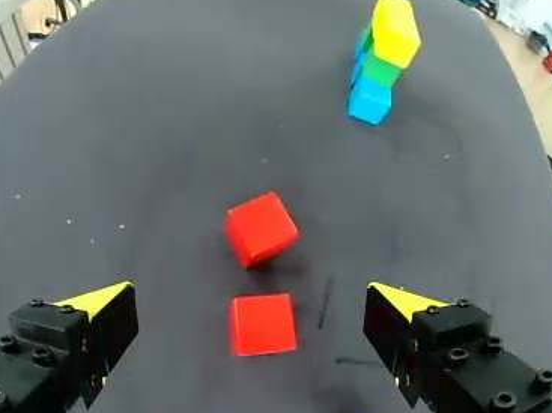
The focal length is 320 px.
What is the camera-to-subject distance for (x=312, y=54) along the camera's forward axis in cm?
30.6

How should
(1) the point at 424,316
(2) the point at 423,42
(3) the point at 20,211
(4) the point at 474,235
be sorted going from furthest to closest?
1. (2) the point at 423,42
2. (4) the point at 474,235
3. (3) the point at 20,211
4. (1) the point at 424,316

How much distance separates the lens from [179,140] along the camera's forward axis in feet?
0.734

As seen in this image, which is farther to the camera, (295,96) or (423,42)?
(423,42)

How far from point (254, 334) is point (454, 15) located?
698mm

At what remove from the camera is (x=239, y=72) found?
0.270m

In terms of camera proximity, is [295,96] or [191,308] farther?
[295,96]

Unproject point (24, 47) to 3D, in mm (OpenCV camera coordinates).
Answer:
(-520, -318, 441)

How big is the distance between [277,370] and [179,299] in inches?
2.78

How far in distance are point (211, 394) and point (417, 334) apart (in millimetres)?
132

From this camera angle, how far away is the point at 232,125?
240mm

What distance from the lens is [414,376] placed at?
7.0cm

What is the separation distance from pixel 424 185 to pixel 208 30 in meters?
0.264

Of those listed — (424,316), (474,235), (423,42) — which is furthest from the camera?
(423,42)

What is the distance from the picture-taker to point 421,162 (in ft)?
0.884

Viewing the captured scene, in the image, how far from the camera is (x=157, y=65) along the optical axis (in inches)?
10.00

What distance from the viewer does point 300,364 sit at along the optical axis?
0.569 ft

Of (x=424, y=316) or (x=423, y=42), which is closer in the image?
(x=424, y=316)

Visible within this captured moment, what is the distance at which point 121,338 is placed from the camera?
9.0 centimetres

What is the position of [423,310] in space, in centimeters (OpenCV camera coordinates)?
(4.0, 2.9, 7.7)

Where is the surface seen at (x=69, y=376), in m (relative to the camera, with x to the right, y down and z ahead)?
(-0.048, 0.042, 0.056)

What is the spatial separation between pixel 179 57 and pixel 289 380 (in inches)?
10.95
